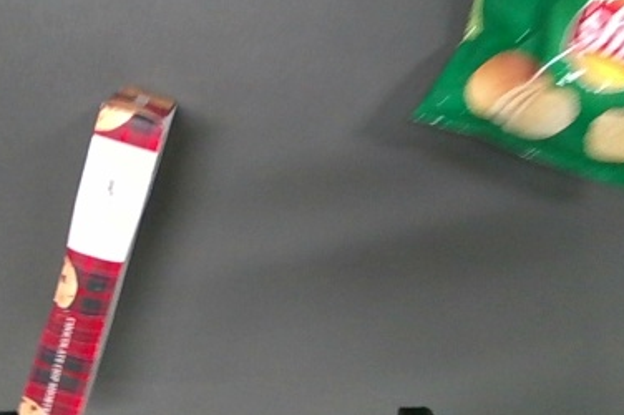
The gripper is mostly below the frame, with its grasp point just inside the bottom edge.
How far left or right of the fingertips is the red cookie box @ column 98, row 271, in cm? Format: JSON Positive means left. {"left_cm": 7.8}
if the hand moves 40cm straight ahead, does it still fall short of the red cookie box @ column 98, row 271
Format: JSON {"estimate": false}
